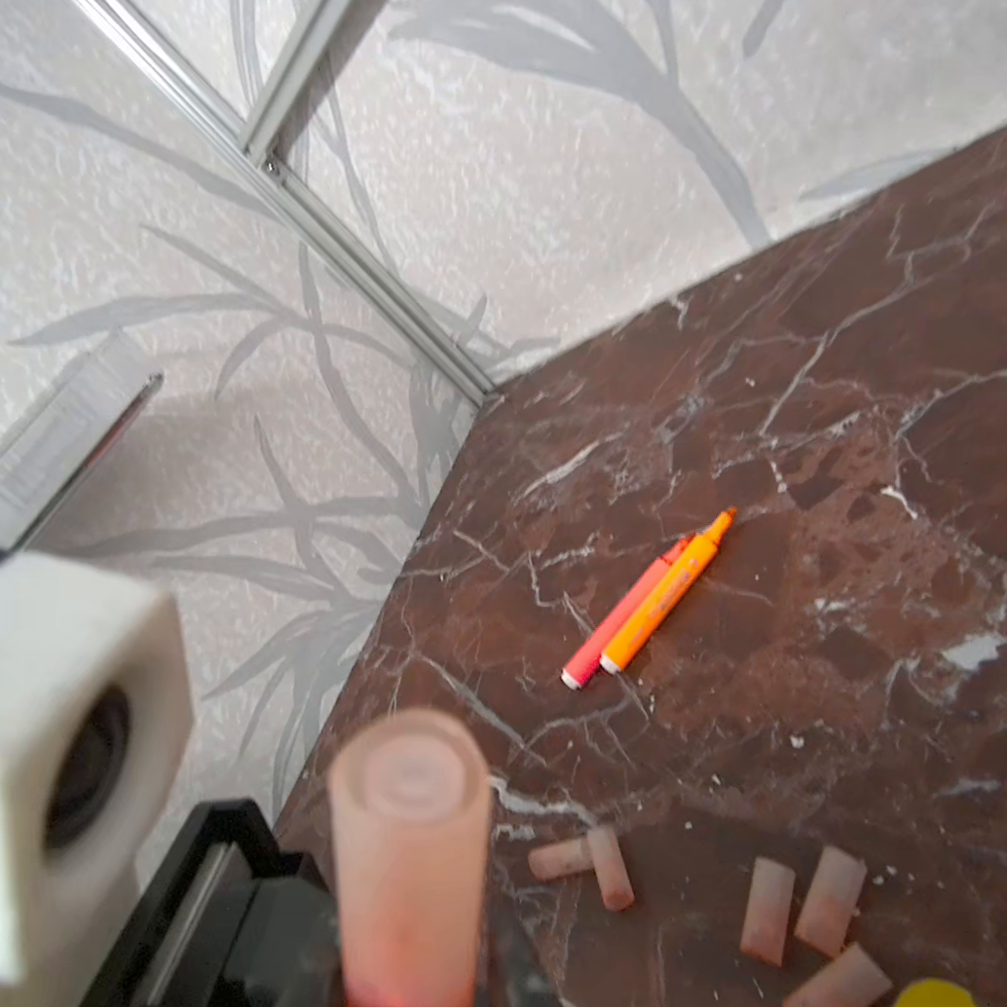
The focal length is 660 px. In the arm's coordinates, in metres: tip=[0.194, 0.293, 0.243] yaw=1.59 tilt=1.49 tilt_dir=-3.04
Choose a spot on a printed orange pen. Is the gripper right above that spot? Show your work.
Printed orange pen: pixel (703, 545)
Spot straight below the gripper: (402, 941)
Error right in the picture ≈ 0.037 m
Error up in the picture ≈ 0.297 m
Picture right, in the arm's axes = (cos(yaw), sin(yaw)) = (cos(1.59), sin(1.59)) = (-0.019, 1.000)
Picture up, in the arm's axes = (-sin(yaw), cos(yaw)) = (-1.000, -0.019)
Move = error right * picture right + error up * picture up = 0.037 * (-0.019, 1.000) + 0.297 * (-1.000, -0.019) = (-0.298, 0.031) m
New position = tip + move = (0.194, 0.293) + (-0.298, 0.031) = (-0.104, 0.324) m
Length of the move = sqrt((-0.298)^2 + 0.031^2) = 0.300 m
Lined up (within 0.02 m)? 0.300 >= 0.02, so no
